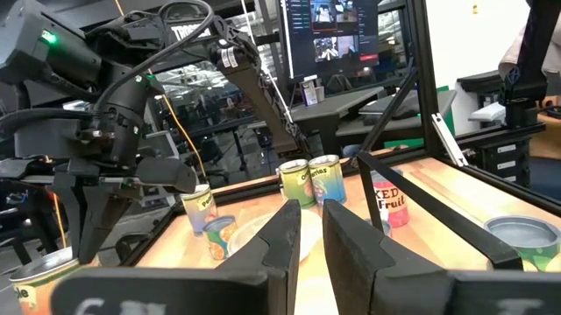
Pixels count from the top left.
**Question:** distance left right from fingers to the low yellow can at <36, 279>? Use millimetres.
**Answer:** Left 238 mm.

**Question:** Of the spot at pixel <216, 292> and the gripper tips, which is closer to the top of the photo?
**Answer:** The gripper tips.

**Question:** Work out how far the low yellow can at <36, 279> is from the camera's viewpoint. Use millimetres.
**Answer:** 259 mm.

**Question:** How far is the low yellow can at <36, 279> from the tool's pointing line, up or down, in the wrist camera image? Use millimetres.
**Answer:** Down 137 mm.

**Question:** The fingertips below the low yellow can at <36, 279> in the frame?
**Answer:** No.

